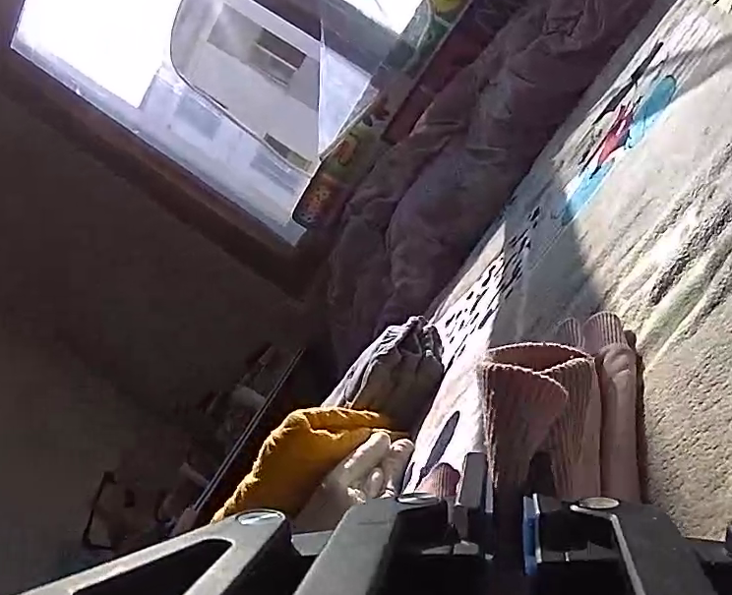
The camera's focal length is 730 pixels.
* **excess range of point column 56, row 170 relative to point column 724, row 200:** 2.0 m.
* **distance from camera to point column 225, row 362:** 2.4 m.
* **point column 92, row 157 observed depth:** 2.2 m.
* **depth to point column 567, row 123:** 1.3 m.
